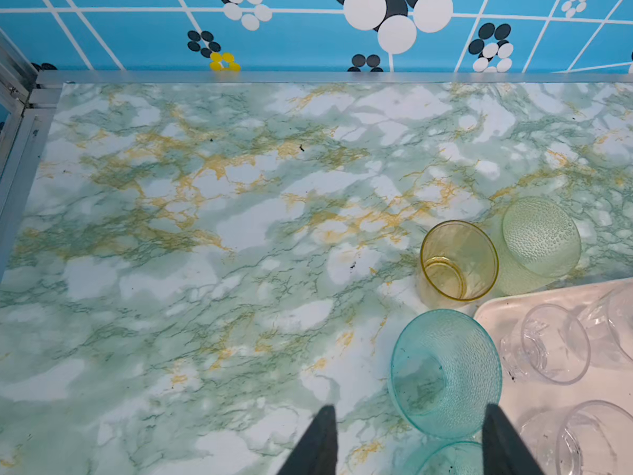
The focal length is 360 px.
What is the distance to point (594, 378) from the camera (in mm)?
317

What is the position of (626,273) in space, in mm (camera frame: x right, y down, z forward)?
(373, 43, 356)

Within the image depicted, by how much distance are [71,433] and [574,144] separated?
2.033ft

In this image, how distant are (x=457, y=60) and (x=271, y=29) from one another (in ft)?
0.895

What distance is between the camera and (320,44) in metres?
0.495

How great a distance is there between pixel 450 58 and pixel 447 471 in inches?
19.76

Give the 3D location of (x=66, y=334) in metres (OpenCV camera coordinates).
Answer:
(-0.212, 0.079, 0.388)

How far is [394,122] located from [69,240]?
37.0 centimetres

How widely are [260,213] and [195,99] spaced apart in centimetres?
17.7

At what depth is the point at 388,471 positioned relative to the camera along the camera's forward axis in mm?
315

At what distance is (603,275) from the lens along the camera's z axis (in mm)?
359

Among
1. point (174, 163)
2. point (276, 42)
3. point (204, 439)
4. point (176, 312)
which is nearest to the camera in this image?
point (204, 439)

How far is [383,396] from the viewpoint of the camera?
339 millimetres

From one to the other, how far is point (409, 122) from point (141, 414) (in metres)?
0.404

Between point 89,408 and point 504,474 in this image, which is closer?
point 504,474

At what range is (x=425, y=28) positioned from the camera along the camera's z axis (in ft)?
1.526

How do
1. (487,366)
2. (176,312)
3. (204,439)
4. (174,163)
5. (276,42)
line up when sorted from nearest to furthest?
(487,366)
(204,439)
(176,312)
(174,163)
(276,42)

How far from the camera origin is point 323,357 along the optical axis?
1.172 ft

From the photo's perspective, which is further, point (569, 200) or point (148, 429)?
point (569, 200)

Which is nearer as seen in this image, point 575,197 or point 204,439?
point 204,439

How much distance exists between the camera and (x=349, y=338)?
0.362 meters

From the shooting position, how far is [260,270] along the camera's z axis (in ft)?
1.302

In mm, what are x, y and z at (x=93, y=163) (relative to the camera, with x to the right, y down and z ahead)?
(-233, -78, 460)
